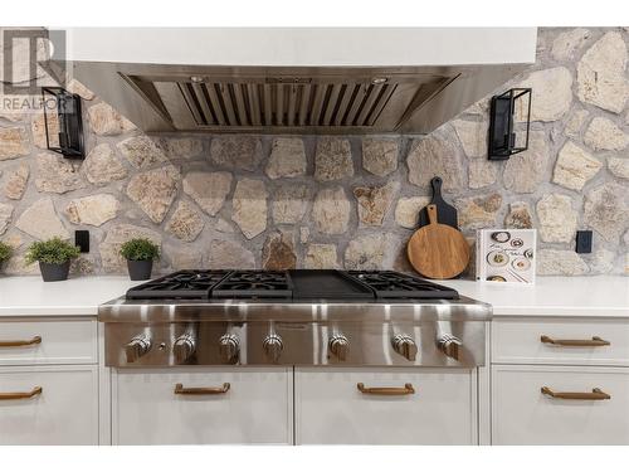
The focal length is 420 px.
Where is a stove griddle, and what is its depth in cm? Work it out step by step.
Pixel: (327, 286)
Edges: (291, 278), (372, 292)
Apparent size = √((372 − 291)² + (292 − 278)²) = 82 px
Real size ≈ 30.2 cm
Distance from the camera = focal length × real size ÷ apparent size = 420 × 30.2 ÷ 82 = 154.7 cm
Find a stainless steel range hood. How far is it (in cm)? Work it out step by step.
Pixel: (297, 77)
Edges: (78, 77), (531, 62)
Apparent size = √((531 − 78)² + (77 − 62)²) = 453 px
Real size ≈ 141.2 cm
Distance from the camera = focal length × real size ÷ apparent size = 420 × 141.2 ÷ 453 = 130.9 cm
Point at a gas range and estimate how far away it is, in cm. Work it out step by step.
Pixel: (295, 322)
Edges: (98, 319), (487, 319)
Apparent size = 487 − 98 = 389 px
Real size ≈ 118.0 cm
Distance from the camera = focal length × real size ÷ apparent size = 420 × 118.0 ÷ 389 = 127.4 cm
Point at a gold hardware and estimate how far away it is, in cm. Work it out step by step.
Pixel: (578, 394)
Edges: (542, 393), (610, 397)
Apparent size = √((610 − 542)² + (397 − 393)²) = 68 px
Real size ≈ 20.6 cm
Distance from the camera = focal length × real size ÷ apparent size = 420 × 20.6 ÷ 68 = 127.2 cm
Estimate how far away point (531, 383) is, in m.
1.301
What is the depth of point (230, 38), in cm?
119.4
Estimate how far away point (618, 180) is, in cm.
198.0
